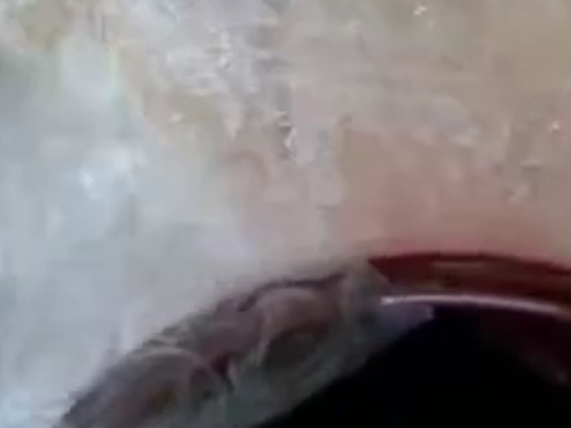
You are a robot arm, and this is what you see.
### Looking at this photo, what's the depth of the spot at [8, 175]?
177 millimetres

### Looking at this photo, what's the depth of the spot at [189, 222]?
167 millimetres

### Looking at this photo, what's the depth of the spot at [101, 131]?
173 millimetres

### Looking at this photo, what's the depth of the spot at [185, 182]?
168 millimetres

### Looking at this photo, what's the depth of the spot at [89, 284]?
172 millimetres

### Looking at this photo, what's the depth of the spot at [234, 12]?
163 millimetres

### Kindly provide the distance between the spot at [189, 222] and the spot at [409, 101].
54 millimetres

### How far away from the viewer does the spot at [409, 101] sit?
153 millimetres

